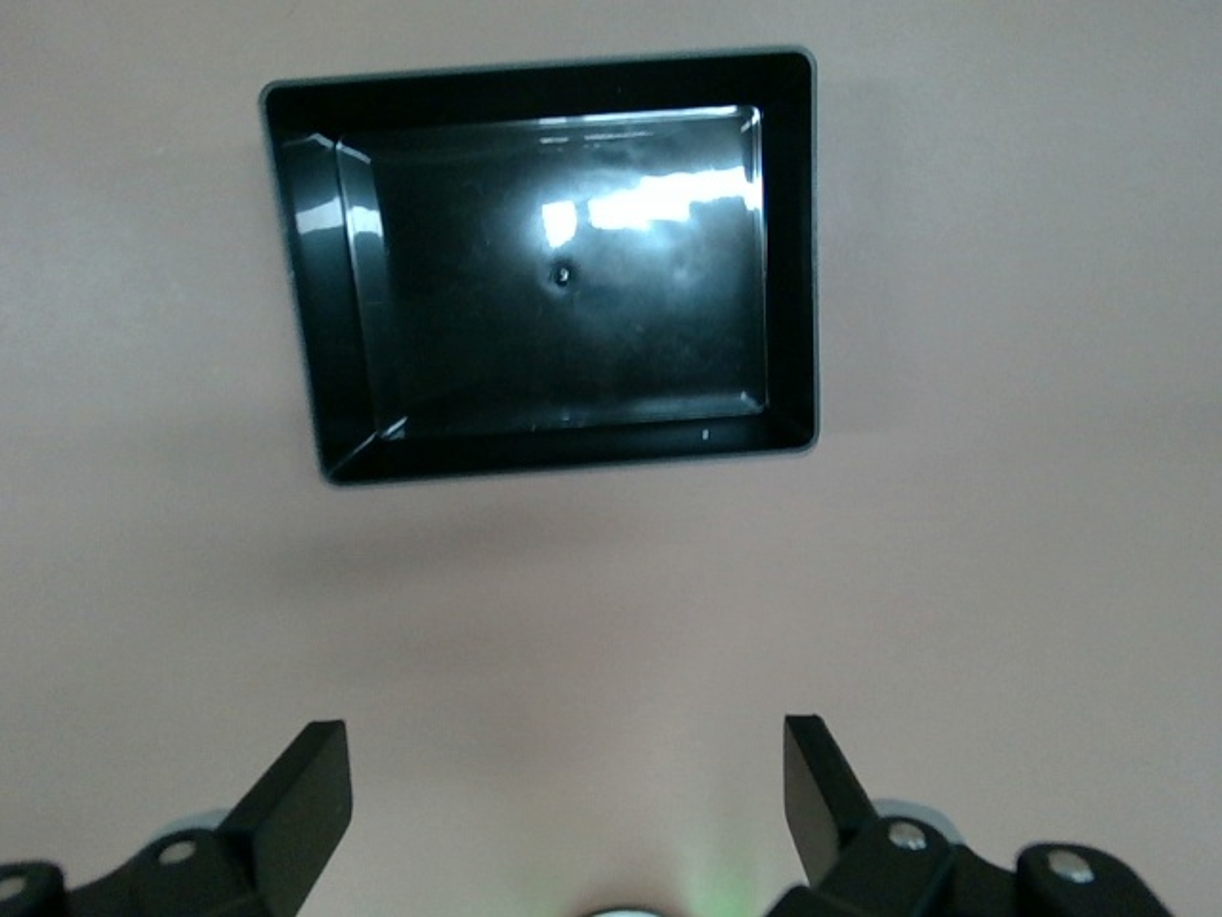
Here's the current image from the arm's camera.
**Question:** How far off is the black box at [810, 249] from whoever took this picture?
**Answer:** roughly 18.2 inches

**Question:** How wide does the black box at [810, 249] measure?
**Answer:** roughly 13.2 inches

